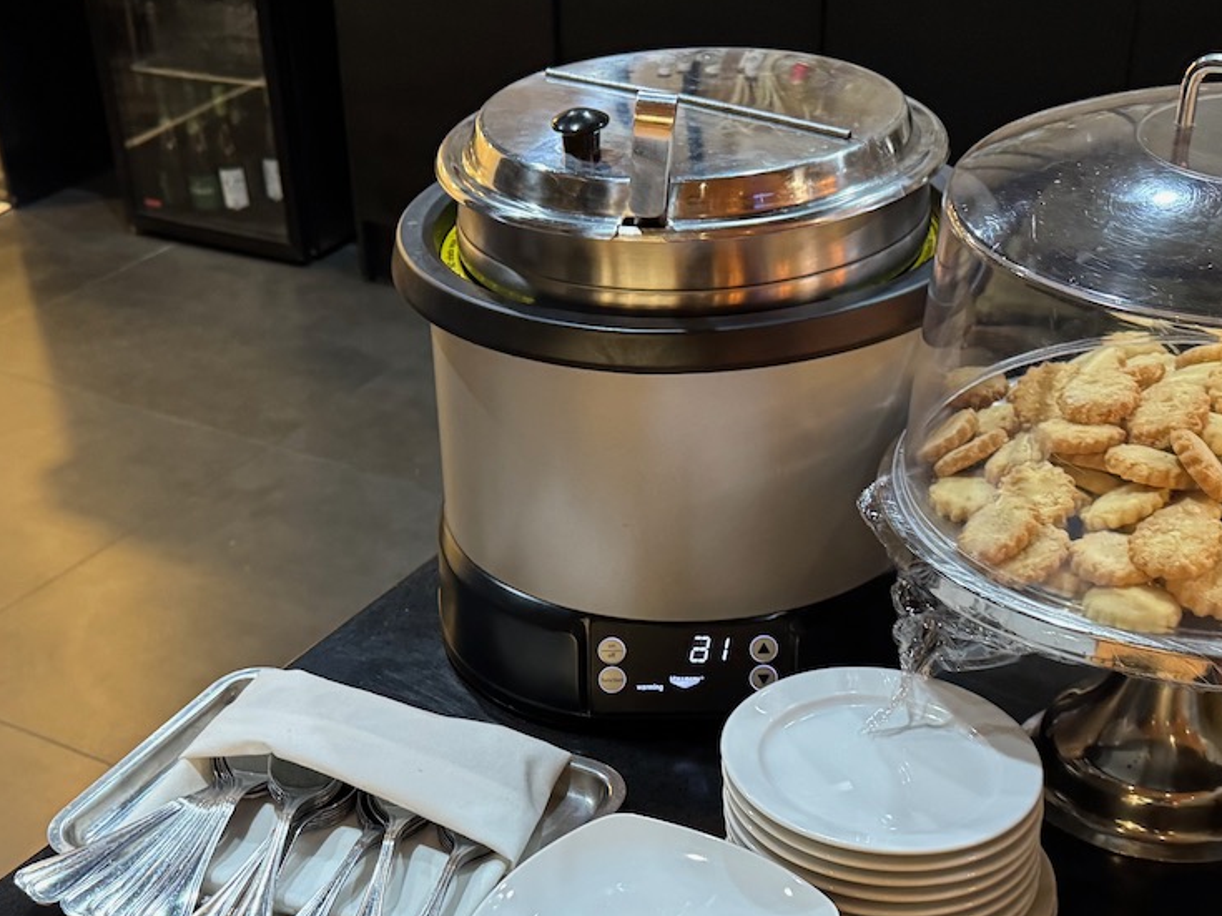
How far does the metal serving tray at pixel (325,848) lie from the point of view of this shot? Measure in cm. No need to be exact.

114 centimetres.

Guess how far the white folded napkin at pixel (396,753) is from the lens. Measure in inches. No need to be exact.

45 inches.

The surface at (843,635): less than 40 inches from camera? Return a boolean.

False

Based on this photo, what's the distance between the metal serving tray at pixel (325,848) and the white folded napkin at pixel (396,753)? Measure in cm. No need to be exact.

6 centimetres.

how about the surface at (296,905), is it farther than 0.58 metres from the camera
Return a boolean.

True

